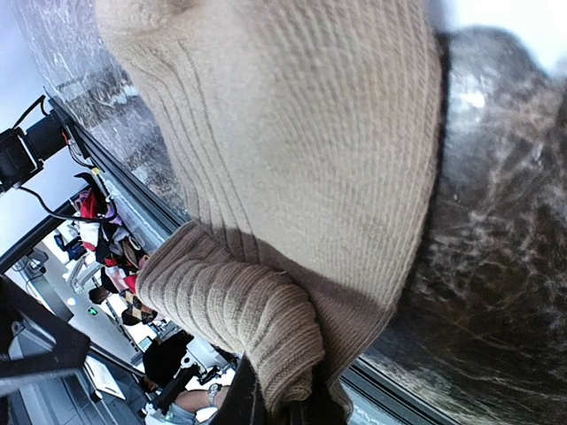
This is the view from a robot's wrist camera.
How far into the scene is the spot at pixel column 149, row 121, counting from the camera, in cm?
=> About 10.4 centimetres from the camera.
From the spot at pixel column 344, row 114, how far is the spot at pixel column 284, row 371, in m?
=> 0.055 metres
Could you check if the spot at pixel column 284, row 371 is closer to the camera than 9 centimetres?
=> Yes
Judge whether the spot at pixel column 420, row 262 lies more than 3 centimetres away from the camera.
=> Yes
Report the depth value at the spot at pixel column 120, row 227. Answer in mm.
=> Maybe 588 millimetres.
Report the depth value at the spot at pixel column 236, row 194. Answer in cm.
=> Somewhere near 7.5 centimetres.
